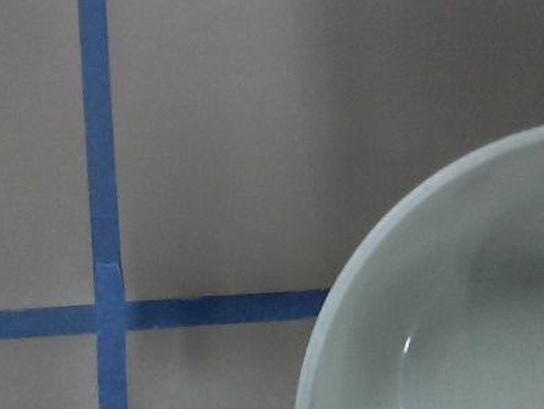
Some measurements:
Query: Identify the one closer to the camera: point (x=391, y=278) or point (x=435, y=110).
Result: Point (x=391, y=278)
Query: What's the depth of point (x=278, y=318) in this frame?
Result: 0.219 meters
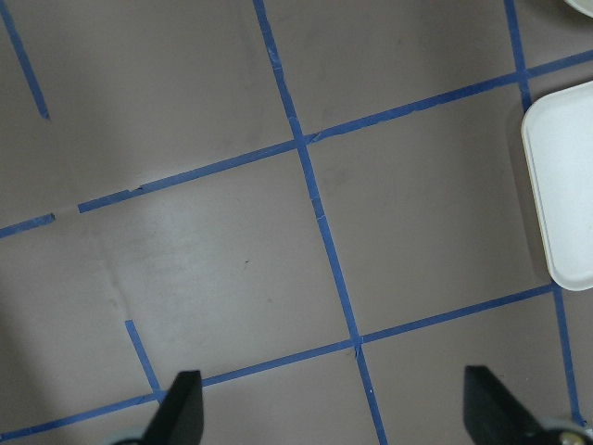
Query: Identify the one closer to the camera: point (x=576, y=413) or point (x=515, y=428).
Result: Point (x=515, y=428)
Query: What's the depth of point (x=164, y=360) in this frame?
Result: 0.506 meters
